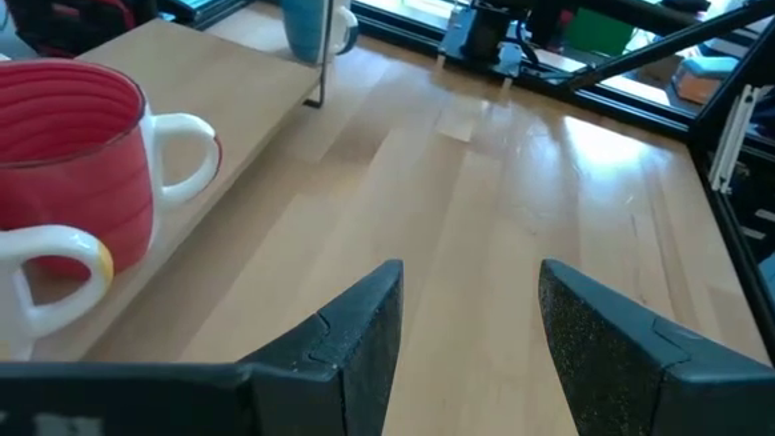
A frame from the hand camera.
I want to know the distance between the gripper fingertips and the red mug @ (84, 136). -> Something like 25.3 cm.
